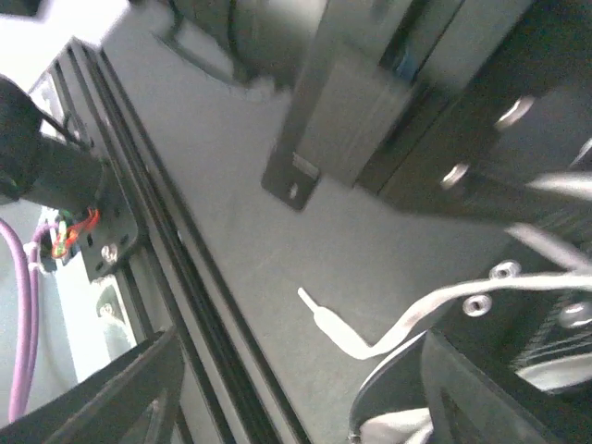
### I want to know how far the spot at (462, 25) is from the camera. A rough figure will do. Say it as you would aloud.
Fifty-five millimetres.

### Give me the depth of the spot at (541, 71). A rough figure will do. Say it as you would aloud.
Seventy-two millimetres.

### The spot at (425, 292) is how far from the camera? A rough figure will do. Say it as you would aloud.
One hundred ninety-three millimetres.

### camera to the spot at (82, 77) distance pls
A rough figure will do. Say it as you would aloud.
Four hundred seventy-one millimetres.

